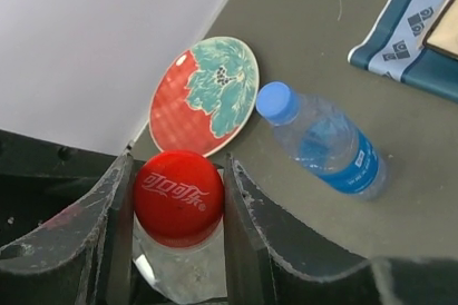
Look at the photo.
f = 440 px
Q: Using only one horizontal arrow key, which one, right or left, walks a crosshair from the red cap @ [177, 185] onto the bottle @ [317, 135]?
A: right
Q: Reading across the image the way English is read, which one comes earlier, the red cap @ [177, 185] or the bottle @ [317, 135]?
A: the red cap
